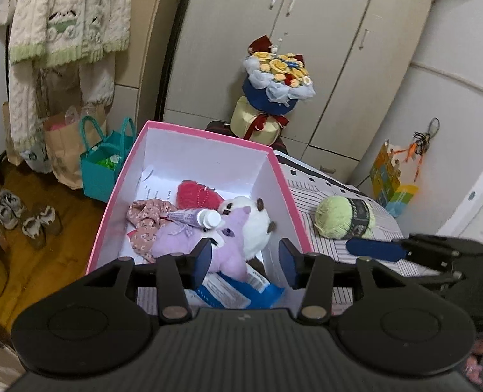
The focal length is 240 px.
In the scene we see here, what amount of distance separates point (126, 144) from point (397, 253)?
41.90 inches

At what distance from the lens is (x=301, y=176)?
1.867ft

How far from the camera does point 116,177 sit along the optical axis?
2.758 feet

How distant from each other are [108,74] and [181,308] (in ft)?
3.933

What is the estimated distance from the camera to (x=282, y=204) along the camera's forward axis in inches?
12.41

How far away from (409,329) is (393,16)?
125.9 cm

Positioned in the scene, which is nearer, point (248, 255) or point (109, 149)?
point (248, 255)

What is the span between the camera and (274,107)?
2.508 feet

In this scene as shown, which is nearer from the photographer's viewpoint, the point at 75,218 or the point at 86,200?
the point at 75,218

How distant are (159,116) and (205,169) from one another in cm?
78.8

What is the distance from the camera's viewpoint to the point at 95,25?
599 millimetres

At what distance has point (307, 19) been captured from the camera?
0.743 m

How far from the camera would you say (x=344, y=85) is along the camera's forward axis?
93.7cm

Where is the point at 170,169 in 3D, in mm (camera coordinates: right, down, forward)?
(-119, -45, 388)

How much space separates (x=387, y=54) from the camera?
816 mm

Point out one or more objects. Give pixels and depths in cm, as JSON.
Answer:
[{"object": "pink box", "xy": [208, 151], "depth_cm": 37.4}]

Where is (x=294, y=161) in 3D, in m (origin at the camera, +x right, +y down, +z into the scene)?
(0.142, -0.092, 0.625)

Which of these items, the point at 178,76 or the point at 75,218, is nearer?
the point at 178,76
